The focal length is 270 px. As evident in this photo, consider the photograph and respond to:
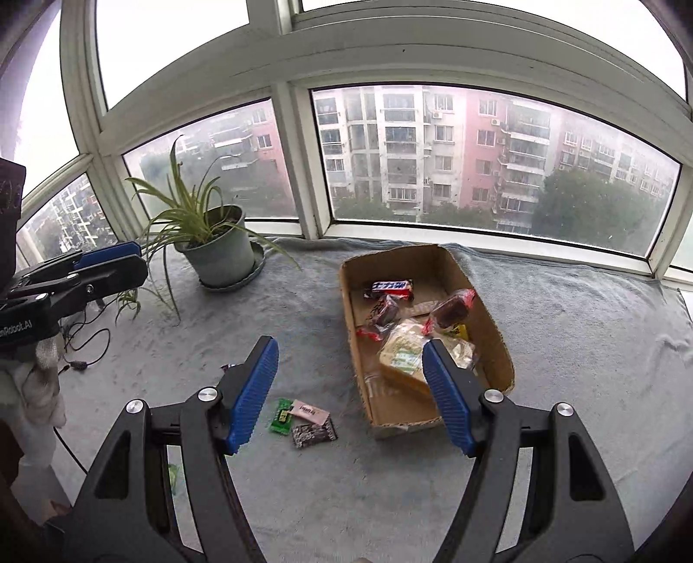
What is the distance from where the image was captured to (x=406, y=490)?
20.8 cm

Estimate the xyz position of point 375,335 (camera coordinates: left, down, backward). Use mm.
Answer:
(-35, 80, -335)

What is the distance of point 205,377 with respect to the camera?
33.8cm

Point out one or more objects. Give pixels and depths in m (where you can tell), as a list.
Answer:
- pink sachet [310, 410]: 0.290 m
- cardboard box [494, 329]: 0.280 m
- black speckled sachet [314, 433]: 0.264 m
- grey towel [585, 329]
- window frames [303, 160]
- sandwich pack [407, 357]: 0.292 m

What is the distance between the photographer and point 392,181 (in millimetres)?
471

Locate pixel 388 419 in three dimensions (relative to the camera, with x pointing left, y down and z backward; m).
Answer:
(-0.046, 0.168, -0.272)

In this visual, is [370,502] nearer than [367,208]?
Yes

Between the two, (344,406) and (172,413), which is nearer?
(172,413)

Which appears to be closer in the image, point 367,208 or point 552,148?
point 552,148

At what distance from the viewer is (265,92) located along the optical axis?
1.203 ft

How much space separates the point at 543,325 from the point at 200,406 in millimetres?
440

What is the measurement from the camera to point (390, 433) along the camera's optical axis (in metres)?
0.244

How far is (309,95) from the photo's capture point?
1.244 ft

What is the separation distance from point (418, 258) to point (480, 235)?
0.170m

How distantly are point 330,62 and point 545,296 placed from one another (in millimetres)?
503

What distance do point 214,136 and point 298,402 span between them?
550 millimetres

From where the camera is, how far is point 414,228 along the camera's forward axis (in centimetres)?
51.9

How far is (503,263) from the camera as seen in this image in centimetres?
44.1
